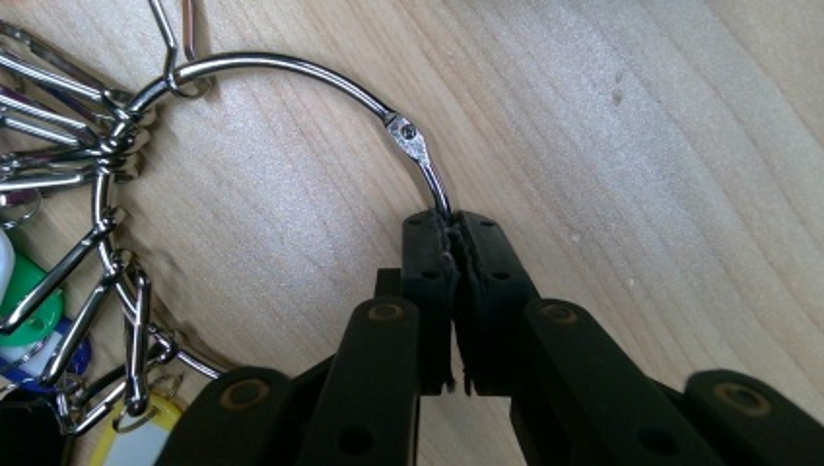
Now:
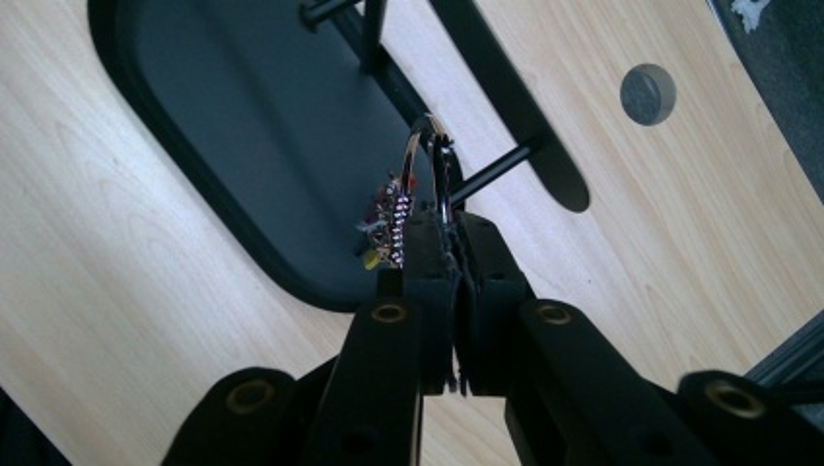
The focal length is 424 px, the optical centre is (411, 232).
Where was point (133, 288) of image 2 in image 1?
out of view
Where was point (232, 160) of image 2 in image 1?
out of view
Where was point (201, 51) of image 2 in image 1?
out of view
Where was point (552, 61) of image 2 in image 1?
out of view
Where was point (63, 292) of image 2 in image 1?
out of view
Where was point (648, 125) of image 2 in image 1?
out of view
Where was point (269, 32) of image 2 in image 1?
out of view
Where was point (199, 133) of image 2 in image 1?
out of view
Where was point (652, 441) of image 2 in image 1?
on the gripper
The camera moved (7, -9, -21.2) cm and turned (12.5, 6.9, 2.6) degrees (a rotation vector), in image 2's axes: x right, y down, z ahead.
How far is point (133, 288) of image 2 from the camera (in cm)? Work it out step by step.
In image 1: out of view, so can't triangulate
Depth by eye: about 29.9 cm
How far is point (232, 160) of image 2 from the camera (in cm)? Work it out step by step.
In image 1: out of view, so can't triangulate
Depth by eye: about 30.1 cm
